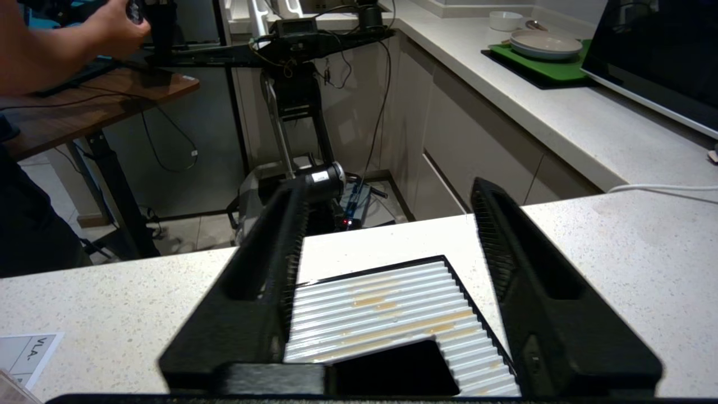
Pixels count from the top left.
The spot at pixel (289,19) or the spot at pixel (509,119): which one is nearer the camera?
the spot at pixel (509,119)
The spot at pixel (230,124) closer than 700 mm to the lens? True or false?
false
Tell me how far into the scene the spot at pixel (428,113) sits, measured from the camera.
1322 mm
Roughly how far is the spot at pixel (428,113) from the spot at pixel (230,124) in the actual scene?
841 mm
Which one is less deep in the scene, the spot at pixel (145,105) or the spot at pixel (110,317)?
the spot at pixel (110,317)
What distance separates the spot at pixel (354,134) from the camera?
1737 mm
